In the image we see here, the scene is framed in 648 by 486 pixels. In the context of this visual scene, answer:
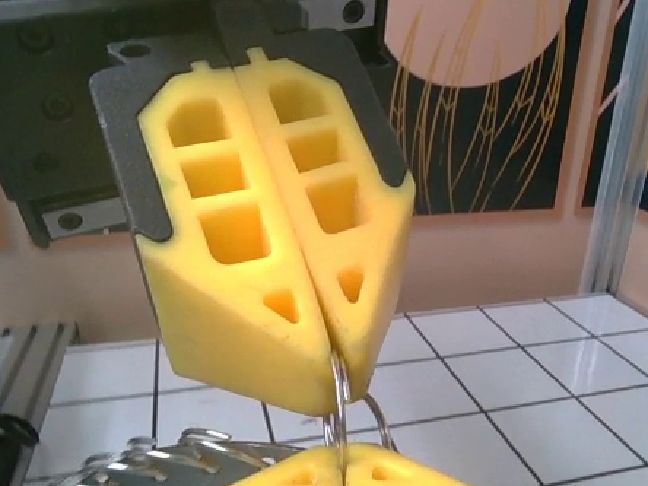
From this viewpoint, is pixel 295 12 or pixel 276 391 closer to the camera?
pixel 276 391

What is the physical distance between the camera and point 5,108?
12.1 cm

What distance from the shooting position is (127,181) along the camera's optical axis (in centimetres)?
9.7

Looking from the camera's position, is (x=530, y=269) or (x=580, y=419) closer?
(x=580, y=419)

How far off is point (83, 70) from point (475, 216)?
69.2cm

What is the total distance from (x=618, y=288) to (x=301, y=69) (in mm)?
836

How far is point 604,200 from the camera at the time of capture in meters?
0.796

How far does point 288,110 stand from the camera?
0.115 m

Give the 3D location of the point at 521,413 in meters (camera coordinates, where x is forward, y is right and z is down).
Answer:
(0.534, 0.187, 0.161)

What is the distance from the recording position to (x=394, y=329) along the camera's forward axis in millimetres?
686

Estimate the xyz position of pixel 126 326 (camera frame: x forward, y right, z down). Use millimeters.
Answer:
(703, -241, 102)

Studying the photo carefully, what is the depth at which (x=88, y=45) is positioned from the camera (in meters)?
0.119

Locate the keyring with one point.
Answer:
(340, 399)

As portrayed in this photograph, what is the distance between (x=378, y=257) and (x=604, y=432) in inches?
19.92

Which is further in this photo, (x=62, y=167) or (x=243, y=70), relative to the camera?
(x=62, y=167)

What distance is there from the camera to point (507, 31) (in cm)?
69.6

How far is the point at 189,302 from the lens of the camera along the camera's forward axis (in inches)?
3.69

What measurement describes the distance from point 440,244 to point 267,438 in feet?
1.232
